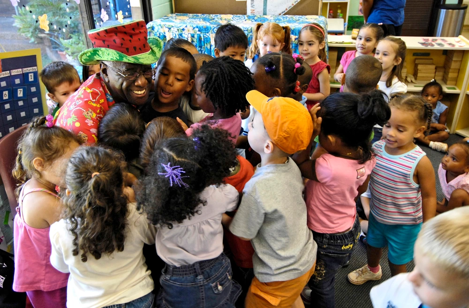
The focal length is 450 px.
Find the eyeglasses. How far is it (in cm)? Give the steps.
Pixel: (134, 74)
Edges: (107, 66), (153, 75)
Size in the image = sqrt((153 - 107)^2 + (75 - 66)^2) = 47 px
Real size: about 18.1 cm
Depth = focal length * real size / size in the image = 450 * 18.1 / 47 = 173.3 cm
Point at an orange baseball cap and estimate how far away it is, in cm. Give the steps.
Pixel: (283, 121)
Edges: (253, 90), (307, 145)
Size in the image = sqrt((307 - 253)^2 + (145 - 90)^2) = 77 px
Real size: about 25.3 cm
Depth = focal length * real size / size in the image = 450 * 25.3 / 77 = 147.9 cm
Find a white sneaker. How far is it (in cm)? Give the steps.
Pixel: (363, 275)
Edges: (348, 277), (382, 273)
Size in the image = sqrt((382 - 348)^2 + (277 - 273)^2) = 34 px
Real size: about 16.4 cm
Depth = focal length * real size / size in the image = 450 * 16.4 / 34 = 217.1 cm
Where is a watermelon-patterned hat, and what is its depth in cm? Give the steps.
Pixel: (122, 44)
Edges: (78, 56), (162, 42)
Size in the image = sqrt((162 - 78)^2 + (56 - 42)^2) = 85 px
Real size: about 33.2 cm
Depth = focal length * real size / size in the image = 450 * 33.2 / 85 = 175.8 cm
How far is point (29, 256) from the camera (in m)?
1.536
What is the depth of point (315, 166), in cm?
159.9
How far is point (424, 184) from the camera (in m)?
1.787
